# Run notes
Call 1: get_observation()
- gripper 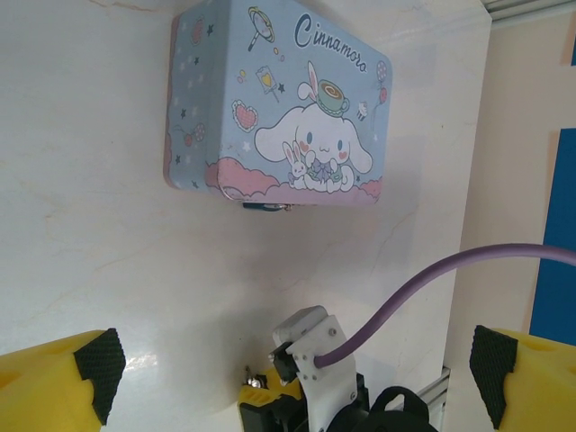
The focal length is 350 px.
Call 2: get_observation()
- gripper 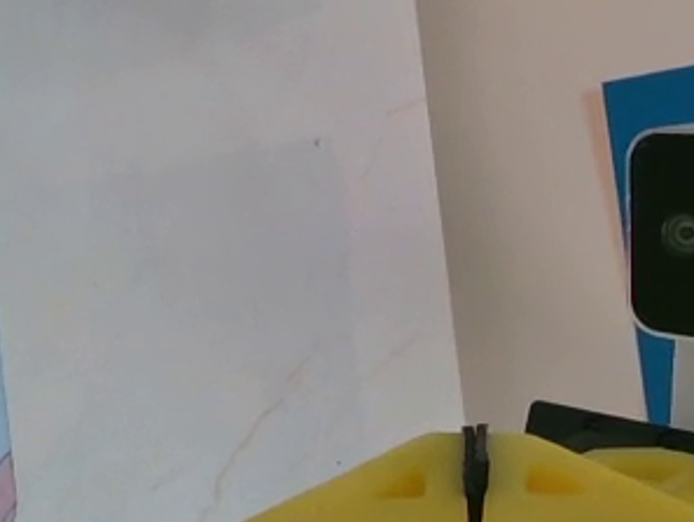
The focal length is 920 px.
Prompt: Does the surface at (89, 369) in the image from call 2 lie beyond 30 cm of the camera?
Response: Yes

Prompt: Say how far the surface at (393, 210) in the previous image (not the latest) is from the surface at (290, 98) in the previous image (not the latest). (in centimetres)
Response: 30.4

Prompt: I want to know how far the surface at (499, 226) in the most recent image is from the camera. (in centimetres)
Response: 73.3

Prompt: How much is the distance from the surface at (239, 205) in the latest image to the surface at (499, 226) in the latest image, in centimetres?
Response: 29.0

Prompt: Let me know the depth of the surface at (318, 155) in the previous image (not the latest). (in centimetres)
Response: 25.6

